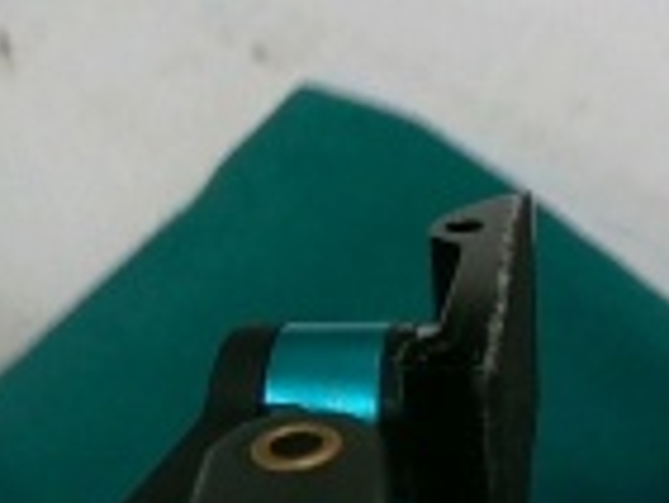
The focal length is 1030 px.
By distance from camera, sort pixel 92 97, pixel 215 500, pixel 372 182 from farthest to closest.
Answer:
pixel 92 97
pixel 372 182
pixel 215 500

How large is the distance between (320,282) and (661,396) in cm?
7.2

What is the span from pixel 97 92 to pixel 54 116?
0.01 meters

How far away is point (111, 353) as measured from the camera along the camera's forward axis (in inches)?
8.40

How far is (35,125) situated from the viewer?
272 millimetres

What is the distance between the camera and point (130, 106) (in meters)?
0.26

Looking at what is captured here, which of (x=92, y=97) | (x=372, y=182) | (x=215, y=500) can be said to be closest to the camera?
(x=215, y=500)

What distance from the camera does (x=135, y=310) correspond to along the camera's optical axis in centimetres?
21.8

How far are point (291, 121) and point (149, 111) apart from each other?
0.04 m

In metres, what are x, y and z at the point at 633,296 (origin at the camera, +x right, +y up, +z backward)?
(0.053, -0.008, -0.178)

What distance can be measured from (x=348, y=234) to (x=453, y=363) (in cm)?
12.7

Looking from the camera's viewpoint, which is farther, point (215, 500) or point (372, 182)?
point (372, 182)

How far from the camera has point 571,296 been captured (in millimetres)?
183

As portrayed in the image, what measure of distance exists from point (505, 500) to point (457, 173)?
128mm

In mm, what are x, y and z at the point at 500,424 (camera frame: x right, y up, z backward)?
(14, -15, -88)

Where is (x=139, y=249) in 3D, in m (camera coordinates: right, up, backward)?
(-0.039, 0.000, -0.233)

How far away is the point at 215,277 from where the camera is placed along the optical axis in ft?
0.71

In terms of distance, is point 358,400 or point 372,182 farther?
point 372,182

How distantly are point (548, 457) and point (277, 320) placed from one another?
0.203ft

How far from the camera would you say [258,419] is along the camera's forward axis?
81 millimetres

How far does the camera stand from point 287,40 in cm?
25.9

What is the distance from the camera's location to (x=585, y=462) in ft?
0.54
